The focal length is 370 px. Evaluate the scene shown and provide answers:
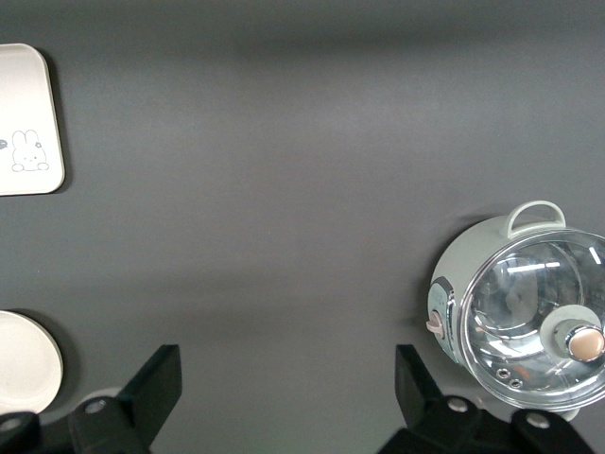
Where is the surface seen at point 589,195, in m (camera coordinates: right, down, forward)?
(0.440, -0.051, 0.560)

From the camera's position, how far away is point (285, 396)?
0.632m

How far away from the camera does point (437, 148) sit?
554mm

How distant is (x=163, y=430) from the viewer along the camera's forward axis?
0.650 meters

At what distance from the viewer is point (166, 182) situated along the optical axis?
574 millimetres

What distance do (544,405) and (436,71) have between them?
19.09 inches

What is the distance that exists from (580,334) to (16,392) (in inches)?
33.60

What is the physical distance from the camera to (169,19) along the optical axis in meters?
0.534

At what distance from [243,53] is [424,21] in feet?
0.879

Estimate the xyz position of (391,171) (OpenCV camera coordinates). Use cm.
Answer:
(13.3, -8.7, 56.2)

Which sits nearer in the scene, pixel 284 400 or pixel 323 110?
pixel 323 110

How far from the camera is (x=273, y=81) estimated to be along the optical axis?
545 millimetres

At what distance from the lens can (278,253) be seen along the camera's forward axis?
0.589 meters

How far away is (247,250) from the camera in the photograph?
58.9cm

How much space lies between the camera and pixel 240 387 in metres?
0.631

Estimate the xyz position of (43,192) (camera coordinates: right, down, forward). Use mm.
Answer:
(-417, -58, 579)

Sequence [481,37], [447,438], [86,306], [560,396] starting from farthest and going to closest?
[86,306]
[481,37]
[560,396]
[447,438]

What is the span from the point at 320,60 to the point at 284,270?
1.068 ft

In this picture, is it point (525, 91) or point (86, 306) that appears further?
point (86, 306)

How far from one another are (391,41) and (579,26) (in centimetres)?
26.5

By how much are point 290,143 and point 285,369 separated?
0.376 m

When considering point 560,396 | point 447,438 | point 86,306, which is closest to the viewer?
point 447,438

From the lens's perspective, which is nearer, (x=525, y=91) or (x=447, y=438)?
(x=447, y=438)
